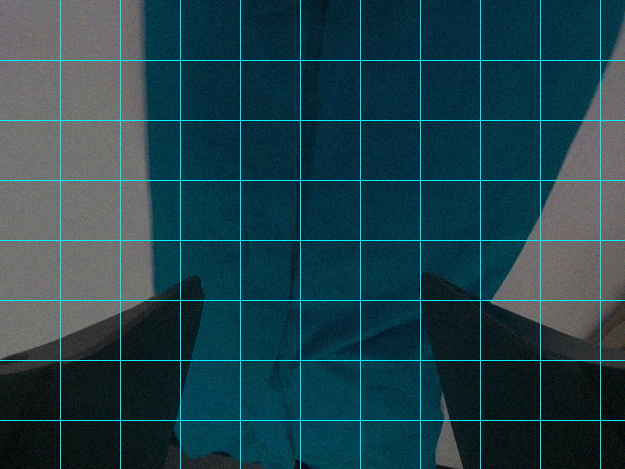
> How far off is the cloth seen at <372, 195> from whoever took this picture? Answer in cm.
20.6 cm
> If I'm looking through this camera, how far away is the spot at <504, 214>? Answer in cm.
20.9 cm
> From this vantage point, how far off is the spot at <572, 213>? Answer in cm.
20.7 cm
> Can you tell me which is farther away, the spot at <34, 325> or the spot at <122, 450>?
The spot at <34, 325>
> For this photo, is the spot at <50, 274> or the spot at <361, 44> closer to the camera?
The spot at <361, 44>
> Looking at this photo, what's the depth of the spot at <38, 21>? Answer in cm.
18.1 cm
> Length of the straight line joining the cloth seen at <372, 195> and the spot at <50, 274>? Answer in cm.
20.8 cm
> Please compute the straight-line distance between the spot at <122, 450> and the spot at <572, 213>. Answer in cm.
23.1 cm
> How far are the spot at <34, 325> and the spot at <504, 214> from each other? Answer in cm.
31.0 cm
